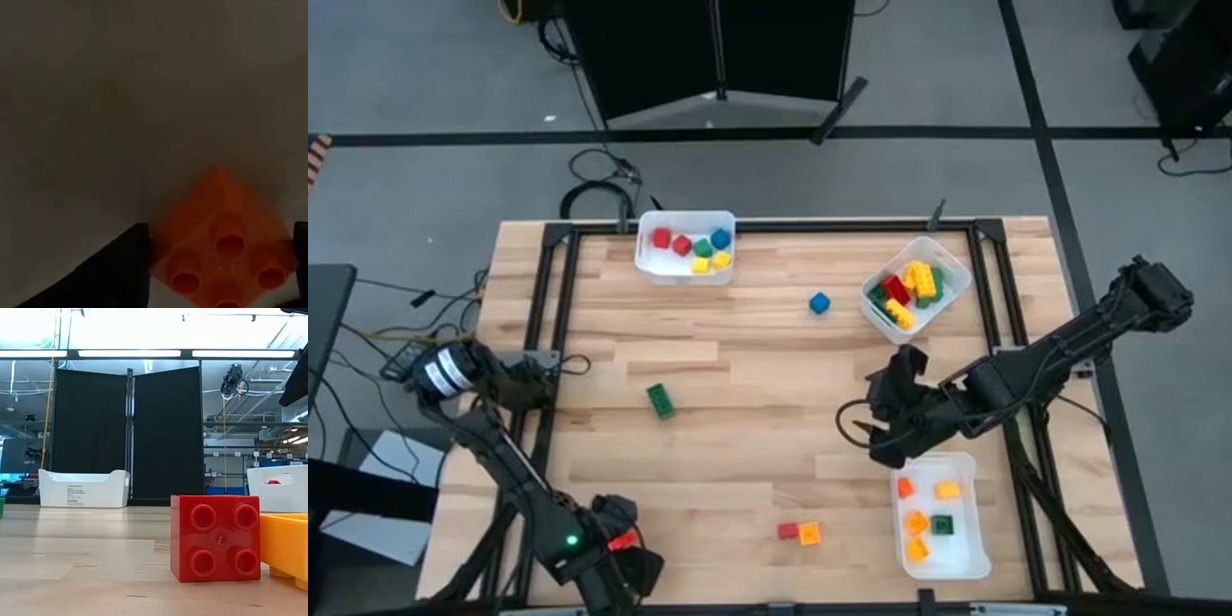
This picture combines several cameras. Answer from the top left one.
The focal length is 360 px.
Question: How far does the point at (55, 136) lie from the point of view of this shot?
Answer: I'd say 104 millimetres.

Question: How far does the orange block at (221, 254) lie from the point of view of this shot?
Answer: I'd say 90 millimetres.

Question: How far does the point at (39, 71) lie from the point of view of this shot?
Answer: I'd say 97 millimetres.

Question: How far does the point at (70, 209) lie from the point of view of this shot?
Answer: I'd say 114 millimetres.

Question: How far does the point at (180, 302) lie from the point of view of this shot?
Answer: I'd say 128 millimetres.

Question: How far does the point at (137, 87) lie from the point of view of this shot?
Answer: I'd say 98 millimetres.

